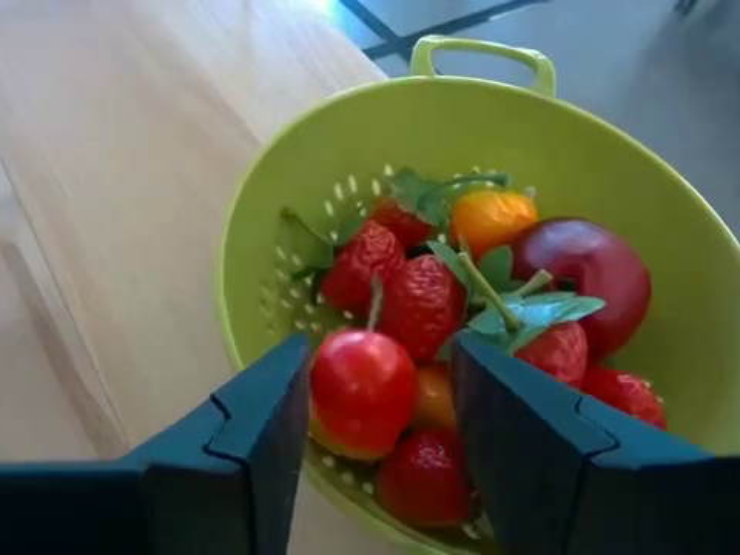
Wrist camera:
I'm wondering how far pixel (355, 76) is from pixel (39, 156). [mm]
Around 164 mm
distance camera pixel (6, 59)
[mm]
Around 247 mm
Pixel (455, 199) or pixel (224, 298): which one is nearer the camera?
Pixel (224, 298)
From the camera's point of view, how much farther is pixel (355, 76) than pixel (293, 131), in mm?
Around 126 mm
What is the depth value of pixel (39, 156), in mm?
Around 219 mm
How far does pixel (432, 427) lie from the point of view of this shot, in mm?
Around 133 mm
